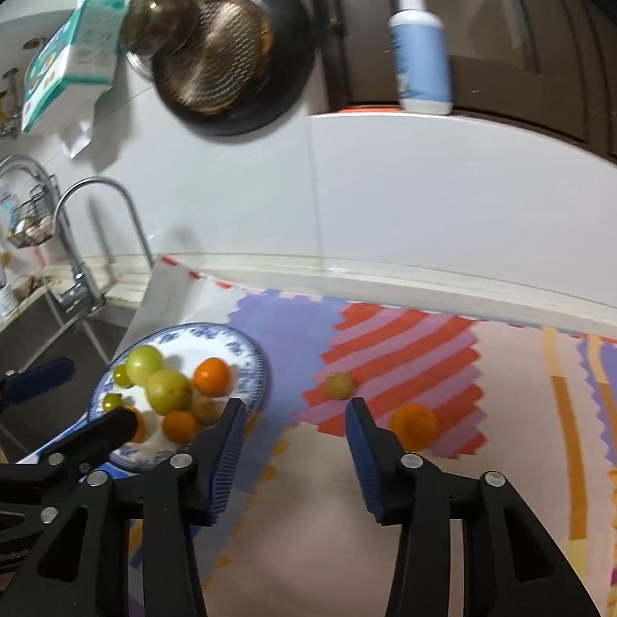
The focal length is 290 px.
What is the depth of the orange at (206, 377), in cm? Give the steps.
True size ≈ 3.8 cm
Edge pixels: (192, 377), (230, 377)
Size in the image = 230 − 192 = 38 px
Depth = focal length × true size / size in the image = 290 × 3.8 / 38 = 29.0 cm
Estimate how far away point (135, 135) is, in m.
0.350
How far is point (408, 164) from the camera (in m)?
0.265
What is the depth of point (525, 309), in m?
0.287
